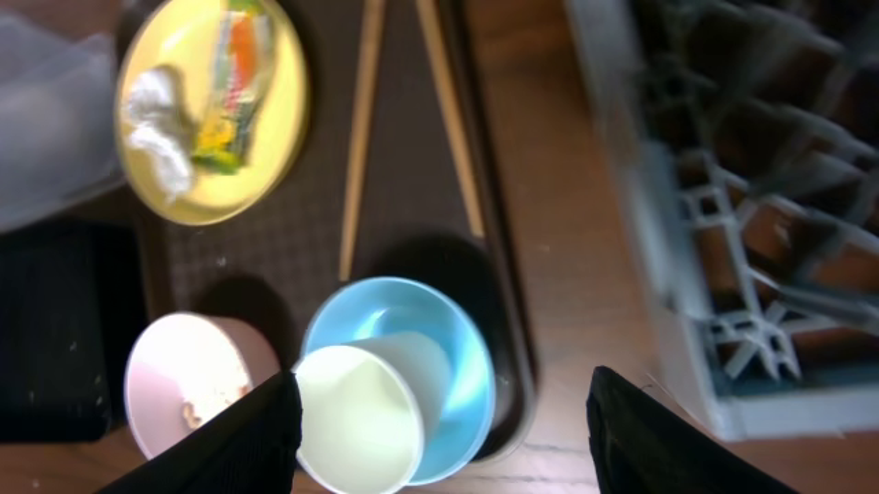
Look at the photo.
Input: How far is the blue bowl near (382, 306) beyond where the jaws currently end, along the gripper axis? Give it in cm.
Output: ~17.5 cm
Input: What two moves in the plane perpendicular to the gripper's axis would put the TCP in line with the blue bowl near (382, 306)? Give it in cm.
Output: Left by 3.5 cm, down by 8.5 cm
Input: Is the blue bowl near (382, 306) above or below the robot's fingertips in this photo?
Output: Above
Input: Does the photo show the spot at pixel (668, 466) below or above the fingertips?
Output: Below
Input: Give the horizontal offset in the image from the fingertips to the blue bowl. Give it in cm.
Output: Left by 3.5 cm
